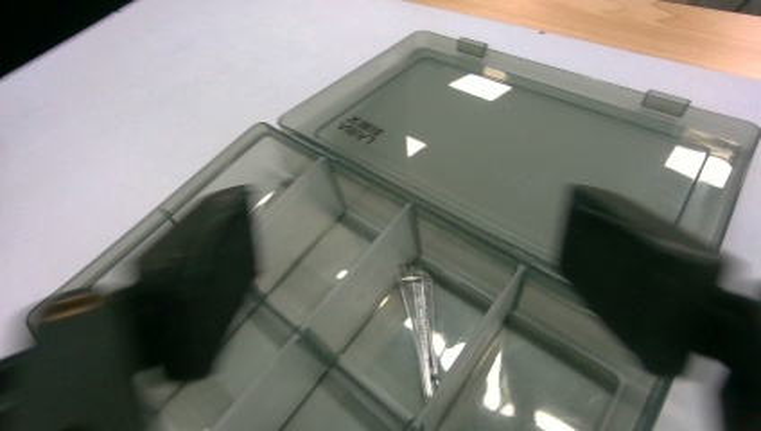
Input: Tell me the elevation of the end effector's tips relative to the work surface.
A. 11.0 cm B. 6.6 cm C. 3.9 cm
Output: B.
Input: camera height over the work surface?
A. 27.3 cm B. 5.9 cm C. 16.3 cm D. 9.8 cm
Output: C.
